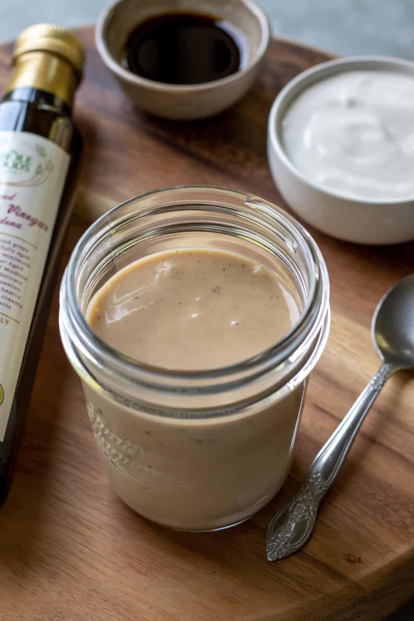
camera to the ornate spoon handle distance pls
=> 0.367 metres
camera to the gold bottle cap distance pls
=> 0.453 metres
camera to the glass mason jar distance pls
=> 0.305 metres
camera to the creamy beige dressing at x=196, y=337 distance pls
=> 0.331 metres
